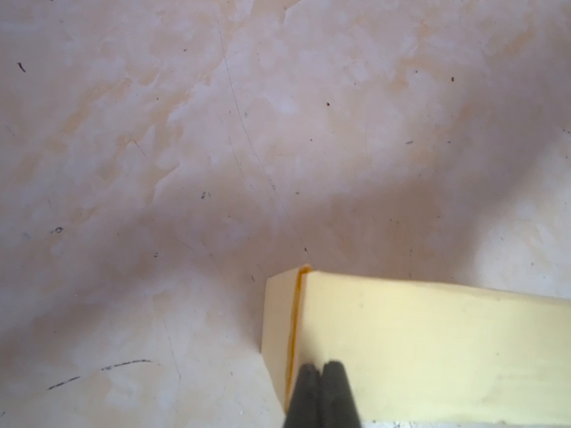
1. Please tell me the depth of point (139, 136) as seen from the camera. (Unit: centimetres)
21.3
2. From the camera's viewpoint, is point (550, 337) closer in than point (280, 202)? Yes or no?
yes
3. From the camera's point of view, is point (523, 256) more than 50 cm away? Yes or no?
no
4. Estimate the real-world distance between point (280, 202) and point (222, 377). (Unit: centimetres)
9.9
